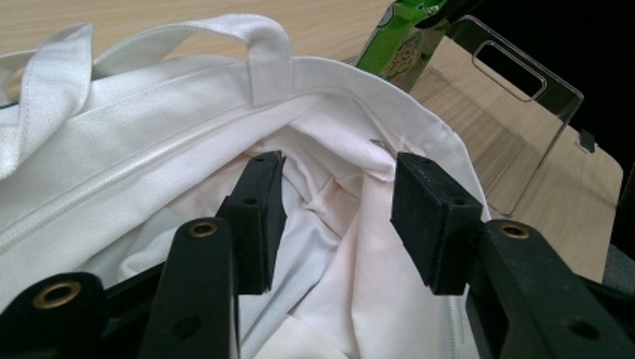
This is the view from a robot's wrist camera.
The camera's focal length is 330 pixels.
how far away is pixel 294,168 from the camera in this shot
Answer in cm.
23.1cm
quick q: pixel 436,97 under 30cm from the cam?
no
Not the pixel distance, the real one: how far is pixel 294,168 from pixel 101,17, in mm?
243mm
